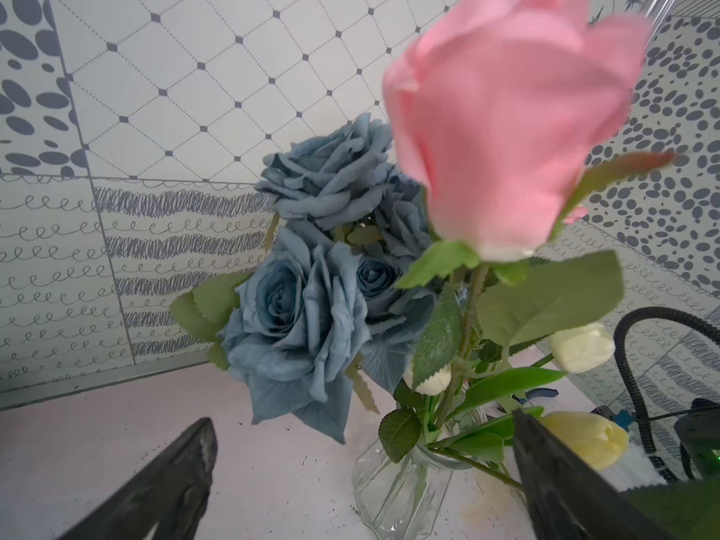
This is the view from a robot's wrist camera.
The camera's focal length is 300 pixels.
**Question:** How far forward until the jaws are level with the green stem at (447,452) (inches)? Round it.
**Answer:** Around 4 inches

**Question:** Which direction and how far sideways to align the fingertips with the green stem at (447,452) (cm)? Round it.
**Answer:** 7 centimeters right

